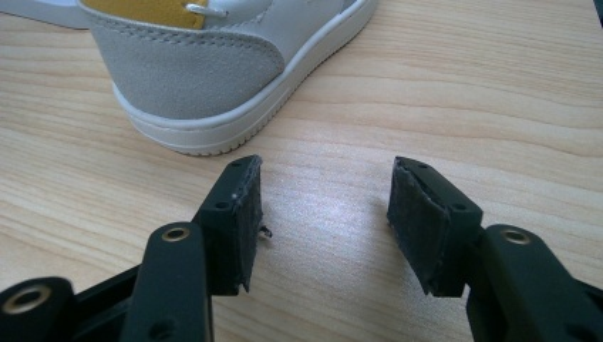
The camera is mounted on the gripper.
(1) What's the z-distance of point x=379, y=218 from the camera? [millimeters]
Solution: 109mm
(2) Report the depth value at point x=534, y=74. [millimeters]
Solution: 146mm
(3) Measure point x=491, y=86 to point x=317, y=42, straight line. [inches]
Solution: 3.3in
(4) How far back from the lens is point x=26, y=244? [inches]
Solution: 4.1in
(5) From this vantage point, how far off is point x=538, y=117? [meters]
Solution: 0.133m
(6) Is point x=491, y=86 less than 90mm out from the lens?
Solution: No
